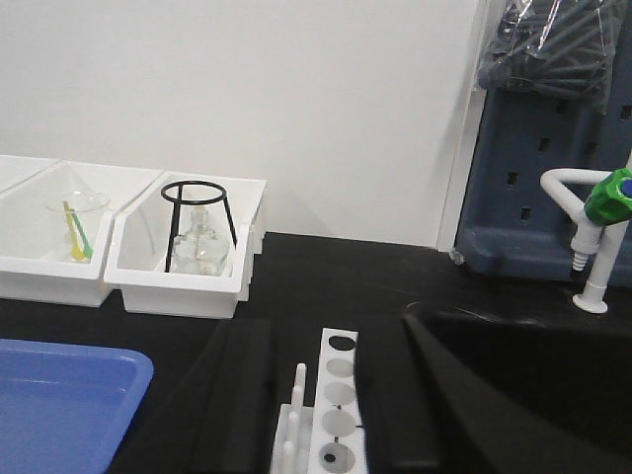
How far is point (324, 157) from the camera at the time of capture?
0.782 m

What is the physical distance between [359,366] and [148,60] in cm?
74.4

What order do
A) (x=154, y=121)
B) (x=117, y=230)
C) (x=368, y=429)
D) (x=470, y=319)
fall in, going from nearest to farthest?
(x=368, y=429), (x=117, y=230), (x=470, y=319), (x=154, y=121)

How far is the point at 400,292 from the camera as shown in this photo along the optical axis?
2.236 ft

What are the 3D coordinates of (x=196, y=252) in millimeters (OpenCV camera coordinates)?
(-155, 33, 630)

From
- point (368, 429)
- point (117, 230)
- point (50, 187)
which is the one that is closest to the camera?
point (368, 429)

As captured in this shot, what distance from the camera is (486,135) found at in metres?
0.727

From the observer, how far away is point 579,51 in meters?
0.620

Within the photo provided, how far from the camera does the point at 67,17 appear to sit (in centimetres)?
71.7

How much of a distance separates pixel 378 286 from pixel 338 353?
0.303m

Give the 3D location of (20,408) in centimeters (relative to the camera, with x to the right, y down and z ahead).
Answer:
(-26.6, 16.3, 44.4)

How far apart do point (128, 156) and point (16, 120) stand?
0.181 m

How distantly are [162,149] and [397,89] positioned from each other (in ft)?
1.254

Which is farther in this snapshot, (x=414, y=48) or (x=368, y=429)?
(x=414, y=48)

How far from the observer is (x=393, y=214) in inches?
32.09

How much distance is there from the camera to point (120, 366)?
0.468 meters

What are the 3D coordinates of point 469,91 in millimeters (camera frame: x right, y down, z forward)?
(226, -201, 729)

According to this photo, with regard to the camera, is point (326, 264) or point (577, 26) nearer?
point (577, 26)

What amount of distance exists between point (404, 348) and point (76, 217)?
23.60 inches

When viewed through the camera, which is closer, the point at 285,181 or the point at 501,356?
the point at 501,356

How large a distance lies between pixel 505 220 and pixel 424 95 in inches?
9.24

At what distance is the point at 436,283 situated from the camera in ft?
2.345

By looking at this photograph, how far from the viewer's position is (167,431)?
7.4 cm
